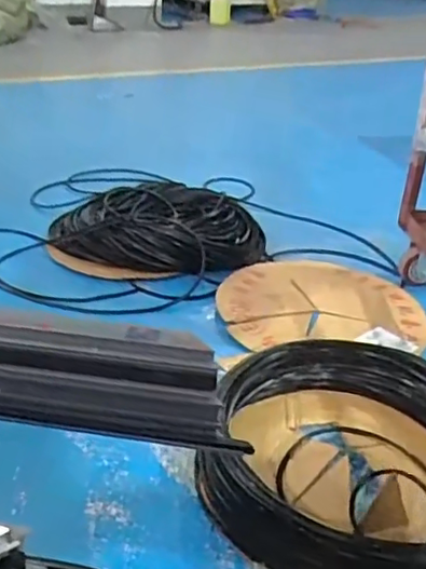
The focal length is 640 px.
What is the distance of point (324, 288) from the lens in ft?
5.075

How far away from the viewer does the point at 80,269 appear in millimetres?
1572

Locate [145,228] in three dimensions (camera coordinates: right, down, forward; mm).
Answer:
(-166, -136, 1550)

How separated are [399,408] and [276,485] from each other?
317 mm

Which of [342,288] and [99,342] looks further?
[342,288]

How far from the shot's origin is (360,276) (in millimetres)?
1605

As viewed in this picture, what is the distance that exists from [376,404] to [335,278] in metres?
0.489

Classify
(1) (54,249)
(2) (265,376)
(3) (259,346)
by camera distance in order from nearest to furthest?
1. (2) (265,376)
2. (3) (259,346)
3. (1) (54,249)

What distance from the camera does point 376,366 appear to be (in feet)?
3.852

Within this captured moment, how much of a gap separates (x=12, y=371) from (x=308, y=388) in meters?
0.811

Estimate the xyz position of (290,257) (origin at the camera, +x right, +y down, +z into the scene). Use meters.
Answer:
(0.200, -0.069, 1.669)

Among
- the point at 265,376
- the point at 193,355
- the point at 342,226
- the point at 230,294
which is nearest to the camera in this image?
the point at 193,355

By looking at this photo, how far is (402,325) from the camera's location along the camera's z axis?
4.683 feet

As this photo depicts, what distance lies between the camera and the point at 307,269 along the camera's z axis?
1630 mm

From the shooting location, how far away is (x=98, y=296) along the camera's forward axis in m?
1.455

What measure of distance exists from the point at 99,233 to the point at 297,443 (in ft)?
2.509

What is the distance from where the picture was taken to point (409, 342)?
1369 mm

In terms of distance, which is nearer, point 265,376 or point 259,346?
point 265,376

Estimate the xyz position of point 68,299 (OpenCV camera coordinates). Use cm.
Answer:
(-33.2, 3.5, 144.4)

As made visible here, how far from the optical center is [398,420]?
1.144 m

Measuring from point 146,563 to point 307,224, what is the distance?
121.2cm

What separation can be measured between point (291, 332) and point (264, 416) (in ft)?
1.021
